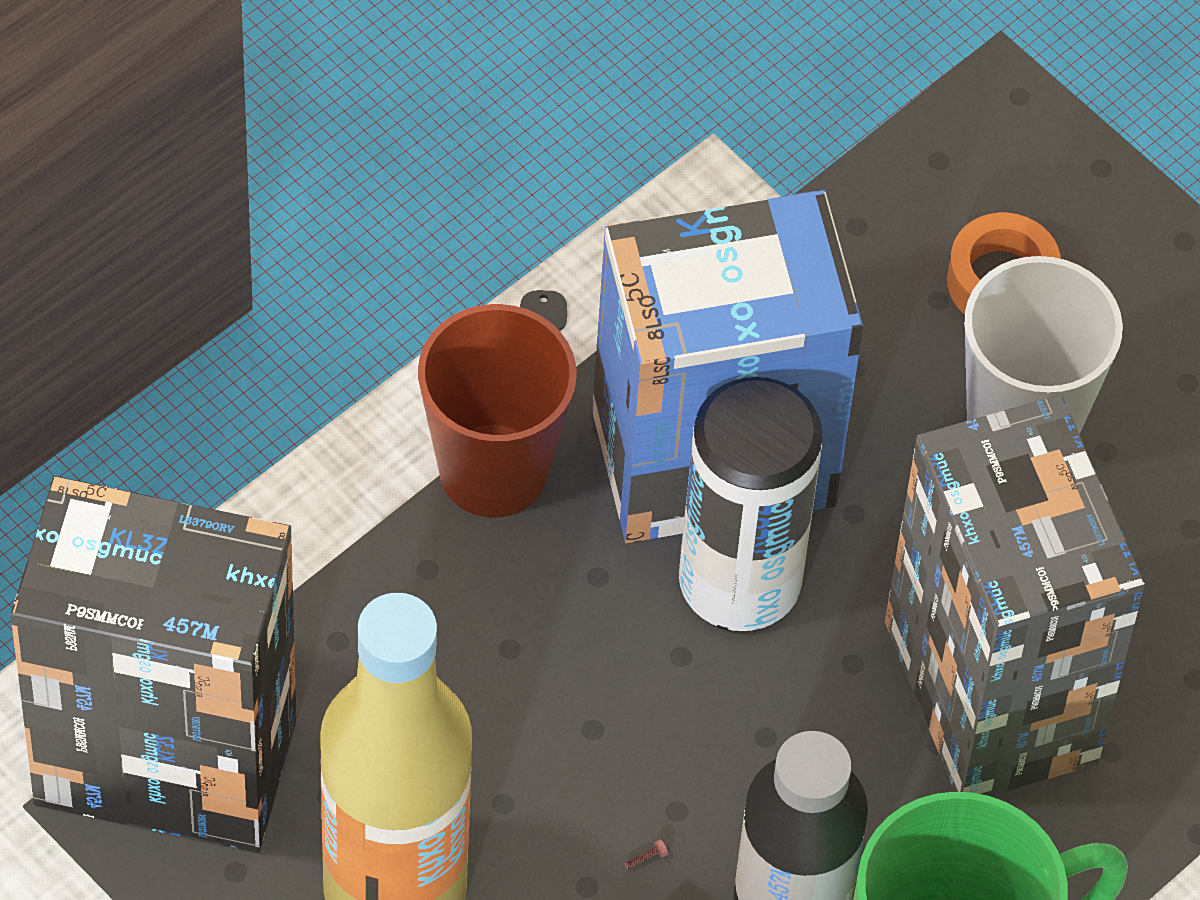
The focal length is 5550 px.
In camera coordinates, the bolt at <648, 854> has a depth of 2.32 meters.
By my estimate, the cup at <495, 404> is 2.41 meters from the camera.
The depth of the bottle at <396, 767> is 2.17 meters.
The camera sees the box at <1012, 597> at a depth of 2.21 meters.
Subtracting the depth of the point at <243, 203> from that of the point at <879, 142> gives -0.55 meters.
